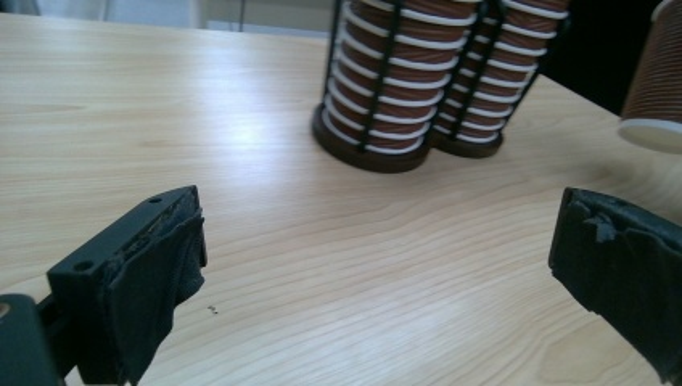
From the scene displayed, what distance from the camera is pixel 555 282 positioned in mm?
221

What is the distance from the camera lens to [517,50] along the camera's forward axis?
26.8 cm

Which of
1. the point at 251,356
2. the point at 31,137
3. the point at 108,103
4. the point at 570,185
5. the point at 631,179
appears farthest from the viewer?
the point at 631,179

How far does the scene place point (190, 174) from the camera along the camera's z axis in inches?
8.89

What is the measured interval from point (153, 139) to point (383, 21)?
175 millimetres

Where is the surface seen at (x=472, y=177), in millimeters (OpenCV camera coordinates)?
(113, -12, 296)

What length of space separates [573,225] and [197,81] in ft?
1.073

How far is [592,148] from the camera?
41.1cm

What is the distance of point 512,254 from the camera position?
23.1cm

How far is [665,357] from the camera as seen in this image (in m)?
0.064

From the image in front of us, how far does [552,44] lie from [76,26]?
0.458 meters

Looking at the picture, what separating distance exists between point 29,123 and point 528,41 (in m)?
0.360

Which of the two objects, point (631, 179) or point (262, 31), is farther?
point (262, 31)

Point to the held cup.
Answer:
[655,79]

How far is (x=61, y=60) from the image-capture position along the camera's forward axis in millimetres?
301

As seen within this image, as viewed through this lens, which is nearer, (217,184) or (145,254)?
(145,254)

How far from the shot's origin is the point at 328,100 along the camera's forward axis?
27.9 centimetres

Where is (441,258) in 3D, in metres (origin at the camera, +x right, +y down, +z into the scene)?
(0.063, 0.041, 0.215)
